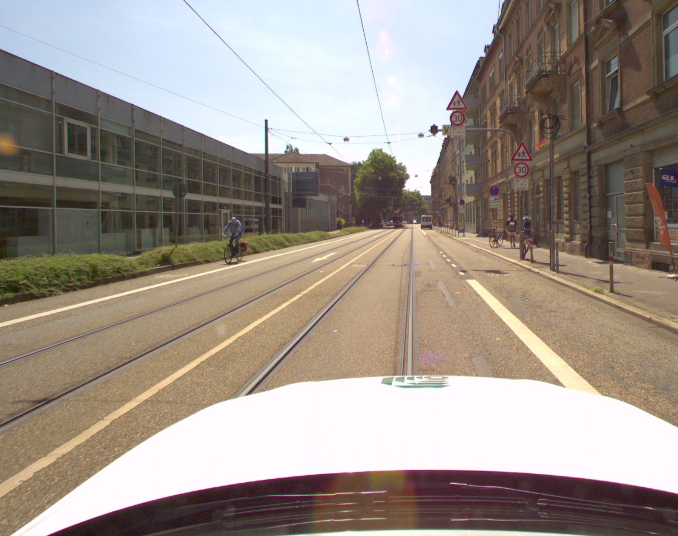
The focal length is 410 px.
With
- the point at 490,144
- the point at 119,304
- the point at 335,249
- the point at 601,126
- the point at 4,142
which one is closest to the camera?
the point at 119,304

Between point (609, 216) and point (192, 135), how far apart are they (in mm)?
23290

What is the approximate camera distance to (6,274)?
33.2 ft

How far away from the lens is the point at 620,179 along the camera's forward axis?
39.2 ft

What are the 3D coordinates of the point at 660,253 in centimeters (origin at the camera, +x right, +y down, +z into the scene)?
(852, -31, 970)

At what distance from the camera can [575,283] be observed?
29.6 feet

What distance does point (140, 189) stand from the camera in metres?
21.7

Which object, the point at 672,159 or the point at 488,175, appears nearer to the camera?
the point at 672,159

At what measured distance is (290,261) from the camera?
17040 mm

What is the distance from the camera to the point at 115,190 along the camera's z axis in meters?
20.0

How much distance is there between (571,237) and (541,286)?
8.09 meters

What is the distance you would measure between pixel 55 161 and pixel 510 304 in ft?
56.7

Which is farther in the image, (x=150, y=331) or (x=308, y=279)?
(x=308, y=279)

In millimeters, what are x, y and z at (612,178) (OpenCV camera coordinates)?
(9331, -2955, 12482)

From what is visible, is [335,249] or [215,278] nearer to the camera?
[215,278]

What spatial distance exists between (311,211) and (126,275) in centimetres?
4349

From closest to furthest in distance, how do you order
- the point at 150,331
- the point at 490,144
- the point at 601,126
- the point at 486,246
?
the point at 150,331 → the point at 601,126 → the point at 486,246 → the point at 490,144

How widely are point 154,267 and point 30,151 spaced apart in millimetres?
5998

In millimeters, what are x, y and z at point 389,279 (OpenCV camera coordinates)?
(1434, 300, 11078)

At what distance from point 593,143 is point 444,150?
6331 centimetres

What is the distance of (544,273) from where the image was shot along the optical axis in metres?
11.0

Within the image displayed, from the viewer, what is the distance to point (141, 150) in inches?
1091

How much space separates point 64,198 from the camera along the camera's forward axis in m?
19.0
